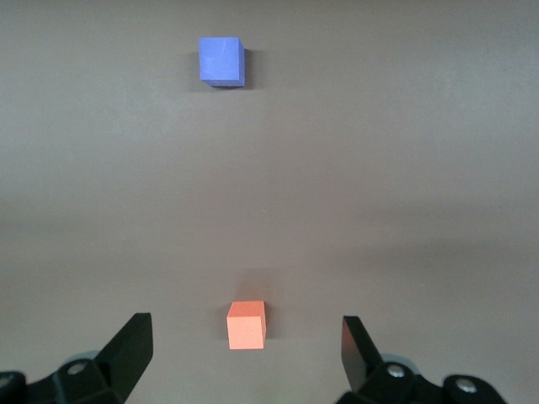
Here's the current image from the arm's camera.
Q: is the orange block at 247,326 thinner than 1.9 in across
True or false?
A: false
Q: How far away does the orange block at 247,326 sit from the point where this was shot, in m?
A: 0.571 m
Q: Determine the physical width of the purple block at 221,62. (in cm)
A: 7.3 cm
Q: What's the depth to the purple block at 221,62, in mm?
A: 491 mm
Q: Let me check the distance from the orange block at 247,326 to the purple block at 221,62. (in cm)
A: 43.7 cm
